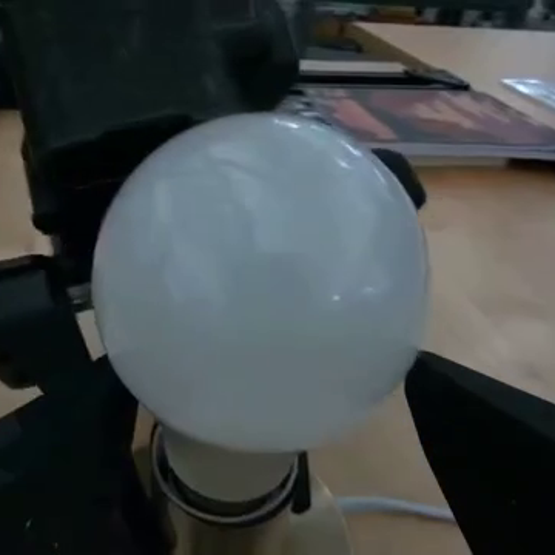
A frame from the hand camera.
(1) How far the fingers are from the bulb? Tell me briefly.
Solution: Around 4.2 cm to the bulb.
